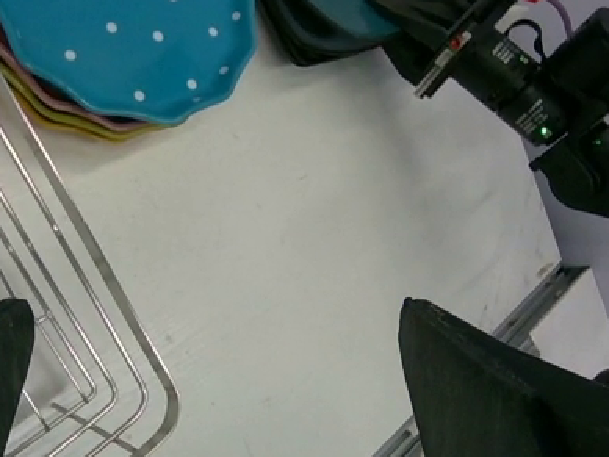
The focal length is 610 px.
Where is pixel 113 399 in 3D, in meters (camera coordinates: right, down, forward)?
(-0.137, 0.123, 0.423)

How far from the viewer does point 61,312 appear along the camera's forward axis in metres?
0.41

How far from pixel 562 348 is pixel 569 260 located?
0.15 meters

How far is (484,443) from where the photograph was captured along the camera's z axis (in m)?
0.10

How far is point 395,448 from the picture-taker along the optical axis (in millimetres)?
616

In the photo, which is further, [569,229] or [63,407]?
[569,229]

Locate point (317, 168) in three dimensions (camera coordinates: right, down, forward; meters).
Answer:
(0.011, -0.057, 0.590)

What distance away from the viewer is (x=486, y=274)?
0.76m

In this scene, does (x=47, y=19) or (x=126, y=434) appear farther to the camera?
(x=126, y=434)

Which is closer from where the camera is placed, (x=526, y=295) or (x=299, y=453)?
(x=299, y=453)

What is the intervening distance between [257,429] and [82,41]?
33.2 cm

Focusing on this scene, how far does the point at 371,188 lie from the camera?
25.14 inches

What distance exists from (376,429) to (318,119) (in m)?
0.31

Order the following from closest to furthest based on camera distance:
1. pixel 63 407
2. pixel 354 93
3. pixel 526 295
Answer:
1. pixel 63 407
2. pixel 354 93
3. pixel 526 295

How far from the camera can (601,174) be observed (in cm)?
54.7

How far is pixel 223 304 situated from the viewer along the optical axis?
0.50 m

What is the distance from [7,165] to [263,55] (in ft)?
0.85

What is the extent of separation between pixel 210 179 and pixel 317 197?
0.12 meters

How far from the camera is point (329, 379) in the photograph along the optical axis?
569 millimetres

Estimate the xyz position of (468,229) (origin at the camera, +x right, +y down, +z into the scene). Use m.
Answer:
(0.192, 0.002, 0.747)

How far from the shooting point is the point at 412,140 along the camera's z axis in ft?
2.28

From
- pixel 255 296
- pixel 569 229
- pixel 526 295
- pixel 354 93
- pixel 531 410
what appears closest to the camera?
pixel 531 410

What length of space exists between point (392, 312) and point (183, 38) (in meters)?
0.35
